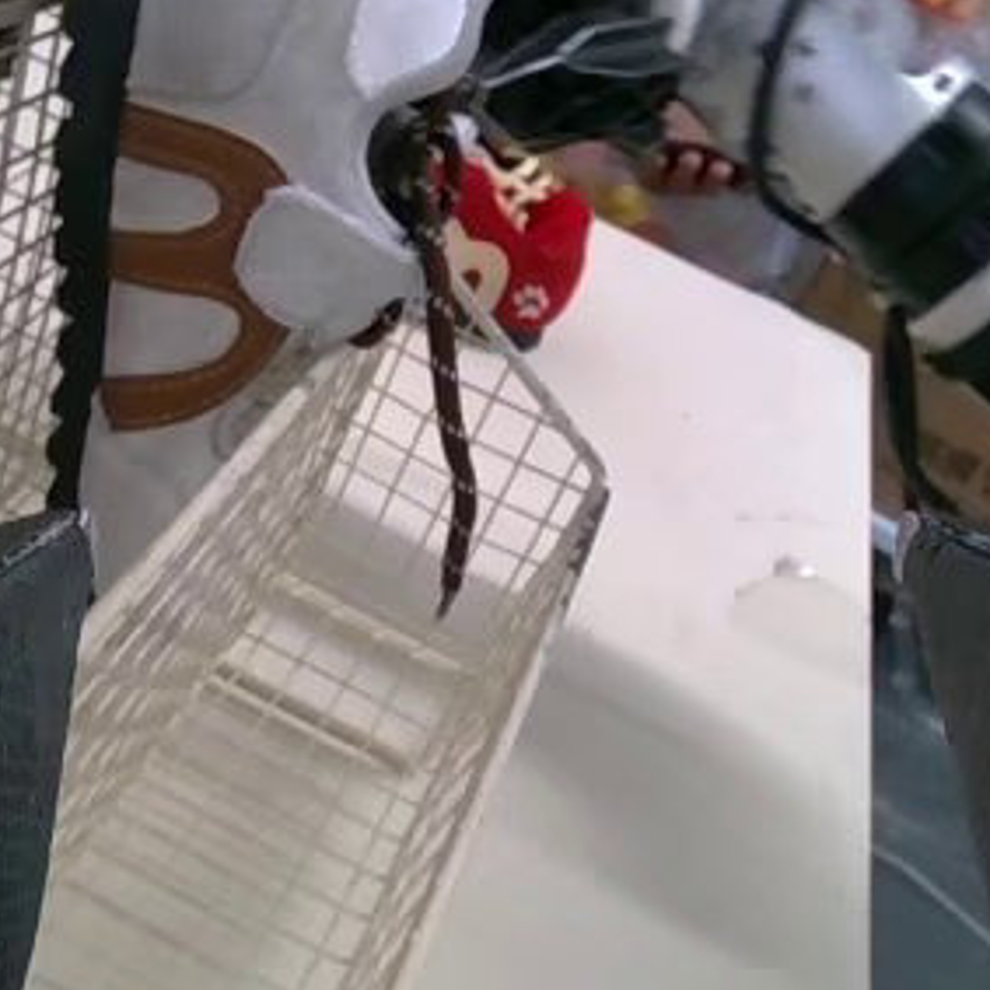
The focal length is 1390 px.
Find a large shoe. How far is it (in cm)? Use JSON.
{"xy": [267, 8], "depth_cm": 22.0}
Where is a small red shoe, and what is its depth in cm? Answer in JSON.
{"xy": [522, 222], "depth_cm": 59.8}
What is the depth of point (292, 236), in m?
0.234
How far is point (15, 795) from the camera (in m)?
0.082
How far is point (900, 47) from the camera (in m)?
0.380
